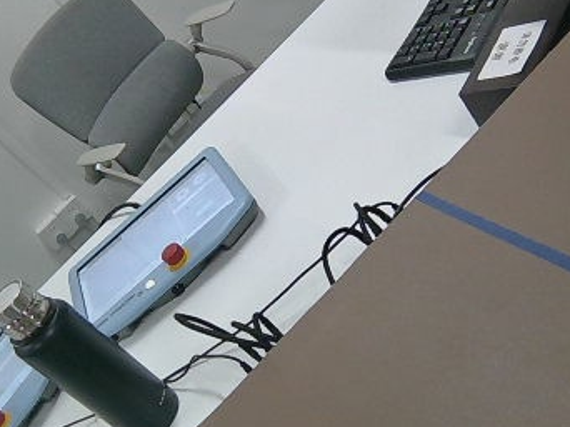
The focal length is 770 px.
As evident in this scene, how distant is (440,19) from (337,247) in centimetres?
38.3

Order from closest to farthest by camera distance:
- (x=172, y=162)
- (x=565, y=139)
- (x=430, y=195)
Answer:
(x=565, y=139) < (x=430, y=195) < (x=172, y=162)

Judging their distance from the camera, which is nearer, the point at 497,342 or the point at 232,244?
the point at 497,342

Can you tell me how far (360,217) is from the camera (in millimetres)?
759

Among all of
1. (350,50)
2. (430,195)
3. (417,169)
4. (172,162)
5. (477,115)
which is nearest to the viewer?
(430,195)

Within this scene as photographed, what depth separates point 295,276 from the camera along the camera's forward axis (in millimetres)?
874

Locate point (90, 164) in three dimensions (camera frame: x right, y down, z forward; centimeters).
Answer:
(-49.5, -12.6, 194.8)

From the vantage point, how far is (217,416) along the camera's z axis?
0.63 m

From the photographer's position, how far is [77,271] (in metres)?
1.15

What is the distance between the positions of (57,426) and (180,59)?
1427 millimetres

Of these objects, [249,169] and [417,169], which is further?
[249,169]

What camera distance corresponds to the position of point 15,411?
990mm

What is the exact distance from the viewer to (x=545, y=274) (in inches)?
21.16

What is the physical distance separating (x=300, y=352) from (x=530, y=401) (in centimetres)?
20.5

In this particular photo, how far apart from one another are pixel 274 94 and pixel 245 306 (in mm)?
458

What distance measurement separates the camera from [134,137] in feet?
6.76

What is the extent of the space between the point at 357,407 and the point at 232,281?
0.41 meters

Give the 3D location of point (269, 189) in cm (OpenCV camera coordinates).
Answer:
(-2.2, -3.3, 104.0)

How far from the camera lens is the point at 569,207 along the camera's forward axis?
1.855ft

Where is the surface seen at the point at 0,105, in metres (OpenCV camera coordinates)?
(-0.867, -0.328, 2.324)

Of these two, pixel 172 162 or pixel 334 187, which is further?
pixel 172 162

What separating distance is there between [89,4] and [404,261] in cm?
172.5

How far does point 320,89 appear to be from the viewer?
1153 mm
